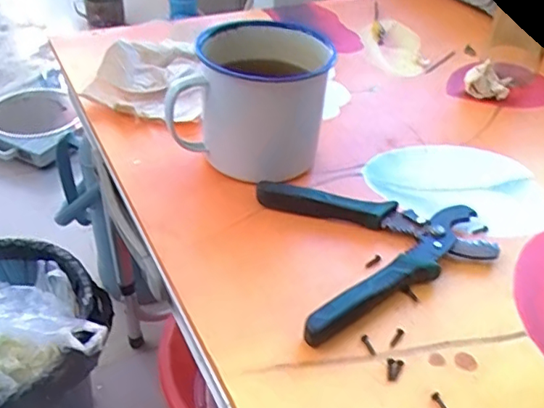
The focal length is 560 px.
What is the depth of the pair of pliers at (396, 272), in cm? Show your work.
Edges: (257, 184), (499, 253)
Actual size across the view ≈ 17.5 cm
Size in pixels = √((499 - 257)² + (253 - 184)²) = 252 px
Depth = focal length · actual size / size in pixels = 560 · 17.5 / 252 = 38.9 cm
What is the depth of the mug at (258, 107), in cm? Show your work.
Edges: (164, 100), (324, 100)
Actual size across the view ≈ 12.6 cm
Size in pixels = 324 - 164 = 160 px
Depth = focal length · actual size / size in pixels = 560 · 12.6 / 160 = 44.1 cm
